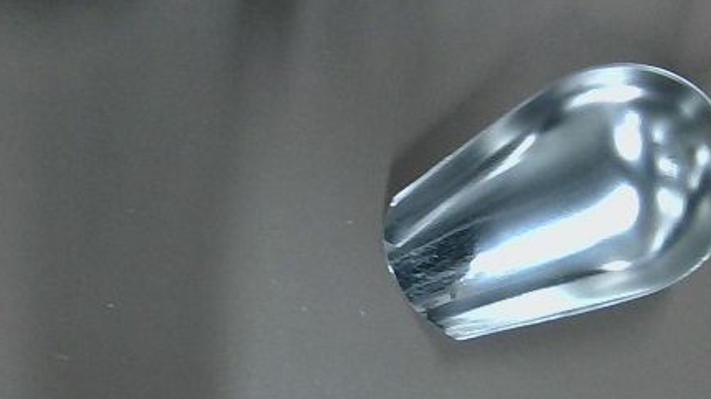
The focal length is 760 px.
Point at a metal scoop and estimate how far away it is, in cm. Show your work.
Location: (599, 190)
Endpoints: (608, 67), (669, 284)
Size in pixels = √((669 - 608)² + (284 - 67)²) = 225 px
Actual size ≈ 9.3 cm
Depth = focal length · actual size / size in pixels = 760 · 9.3 / 225 = 31.4 cm
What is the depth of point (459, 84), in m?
0.345
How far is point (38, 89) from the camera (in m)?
0.339
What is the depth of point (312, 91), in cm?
34.3
